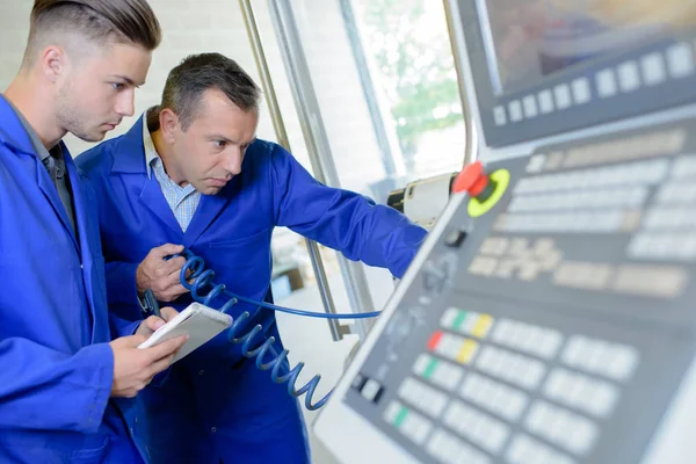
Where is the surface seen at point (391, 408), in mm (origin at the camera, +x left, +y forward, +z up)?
(-39, 486, -160)

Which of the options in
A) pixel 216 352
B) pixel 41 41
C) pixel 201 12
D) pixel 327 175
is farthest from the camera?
pixel 201 12

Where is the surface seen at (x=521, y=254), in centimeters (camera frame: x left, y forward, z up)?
(-16, 49, -2)

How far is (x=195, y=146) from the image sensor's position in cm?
128

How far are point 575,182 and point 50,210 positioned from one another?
86 cm

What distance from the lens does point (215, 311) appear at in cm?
84

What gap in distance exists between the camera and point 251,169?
55.1 inches

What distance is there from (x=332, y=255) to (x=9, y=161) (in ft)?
6.98

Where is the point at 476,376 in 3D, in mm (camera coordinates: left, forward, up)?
(-104, 435, -117)

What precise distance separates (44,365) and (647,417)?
2.58 ft

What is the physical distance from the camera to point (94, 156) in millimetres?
1392

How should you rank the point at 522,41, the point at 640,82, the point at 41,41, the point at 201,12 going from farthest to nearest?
the point at 201,12
the point at 41,41
the point at 522,41
the point at 640,82

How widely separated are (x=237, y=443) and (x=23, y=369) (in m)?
0.73

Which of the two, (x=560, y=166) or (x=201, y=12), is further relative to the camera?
(x=201, y=12)

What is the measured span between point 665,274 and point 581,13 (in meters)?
0.26

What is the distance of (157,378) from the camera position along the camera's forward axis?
4.14 feet

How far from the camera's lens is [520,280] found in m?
0.47

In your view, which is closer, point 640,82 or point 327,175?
point 640,82

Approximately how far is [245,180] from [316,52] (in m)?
0.89

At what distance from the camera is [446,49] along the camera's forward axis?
223cm

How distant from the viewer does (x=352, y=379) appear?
1.85 feet

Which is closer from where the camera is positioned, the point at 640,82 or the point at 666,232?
the point at 666,232

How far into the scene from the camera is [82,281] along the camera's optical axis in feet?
3.18
